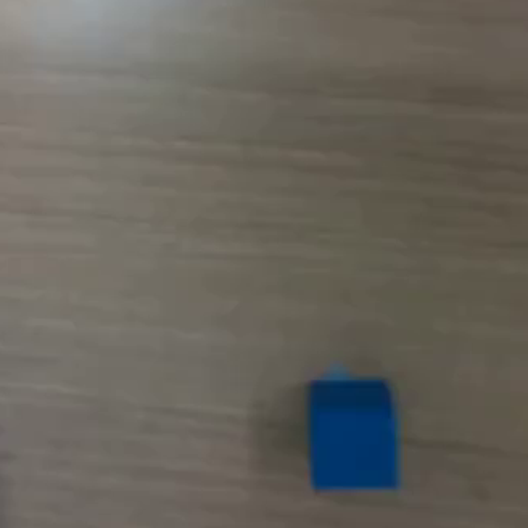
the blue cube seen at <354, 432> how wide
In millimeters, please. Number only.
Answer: 25
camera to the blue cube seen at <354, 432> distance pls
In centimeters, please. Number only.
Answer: 28.7
